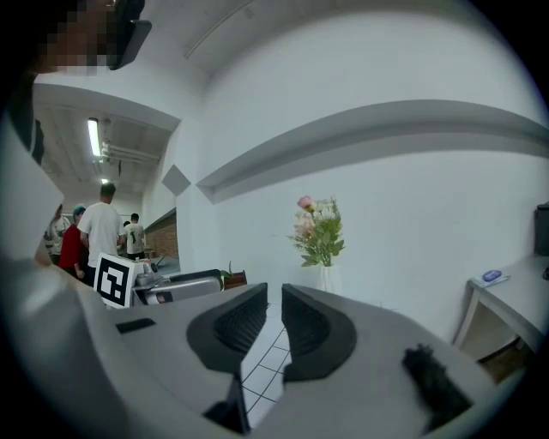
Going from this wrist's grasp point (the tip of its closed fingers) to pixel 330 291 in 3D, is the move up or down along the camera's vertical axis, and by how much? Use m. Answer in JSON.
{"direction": "down", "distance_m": 0.128}

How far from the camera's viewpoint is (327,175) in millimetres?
549

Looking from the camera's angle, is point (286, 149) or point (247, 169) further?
point (247, 169)

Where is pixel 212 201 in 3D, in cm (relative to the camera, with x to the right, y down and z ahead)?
(-52.1, -13.8, 102.2)

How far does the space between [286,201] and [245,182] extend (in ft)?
1.072

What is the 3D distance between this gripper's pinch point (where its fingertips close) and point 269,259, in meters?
0.633

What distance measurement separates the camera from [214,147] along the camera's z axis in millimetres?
782

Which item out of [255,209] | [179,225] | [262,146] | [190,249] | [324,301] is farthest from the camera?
[179,225]

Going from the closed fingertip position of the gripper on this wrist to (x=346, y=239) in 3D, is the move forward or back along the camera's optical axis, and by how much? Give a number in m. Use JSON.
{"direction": "forward", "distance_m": 0.399}

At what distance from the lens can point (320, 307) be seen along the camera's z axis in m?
0.063

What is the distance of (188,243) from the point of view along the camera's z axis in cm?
90.5

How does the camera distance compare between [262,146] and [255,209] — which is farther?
[255,209]

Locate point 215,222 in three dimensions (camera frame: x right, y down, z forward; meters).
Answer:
(-0.478, 0.034, 1.001)

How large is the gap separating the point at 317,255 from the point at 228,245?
74.8 cm

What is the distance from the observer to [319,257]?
31.7 cm

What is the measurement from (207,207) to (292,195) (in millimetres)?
719

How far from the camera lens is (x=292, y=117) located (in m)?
0.469

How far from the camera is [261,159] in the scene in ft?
2.273

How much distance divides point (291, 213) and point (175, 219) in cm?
177.0

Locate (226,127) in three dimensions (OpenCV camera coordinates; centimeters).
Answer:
(-31.8, -60.1, 72.1)

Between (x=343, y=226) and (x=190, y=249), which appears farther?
(x=190, y=249)

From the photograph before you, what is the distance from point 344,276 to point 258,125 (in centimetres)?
82.4

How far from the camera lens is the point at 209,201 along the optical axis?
100.3 cm

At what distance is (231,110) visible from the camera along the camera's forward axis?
70.9 centimetres

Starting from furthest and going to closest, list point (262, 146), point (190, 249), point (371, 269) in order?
1. point (190, 249)
2. point (262, 146)
3. point (371, 269)

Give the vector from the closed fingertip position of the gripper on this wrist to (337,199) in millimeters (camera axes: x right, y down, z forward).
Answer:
(282, -136, 421)

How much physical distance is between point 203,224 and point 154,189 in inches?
96.67
